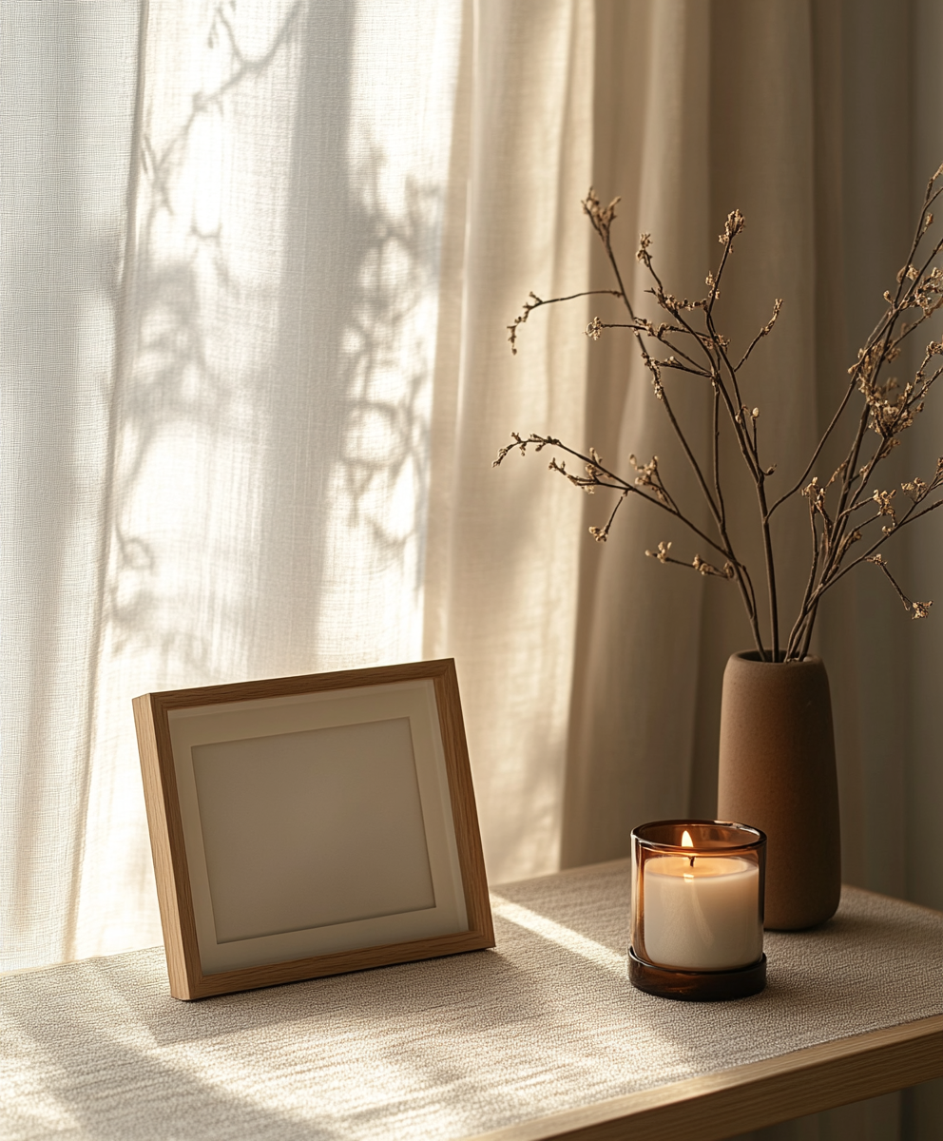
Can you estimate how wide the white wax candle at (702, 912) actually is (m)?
~0.07 m.
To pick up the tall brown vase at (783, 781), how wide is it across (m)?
~0.08 m.
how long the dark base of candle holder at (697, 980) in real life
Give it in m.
~0.08 m.
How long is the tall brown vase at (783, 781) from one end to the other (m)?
~0.19 m.
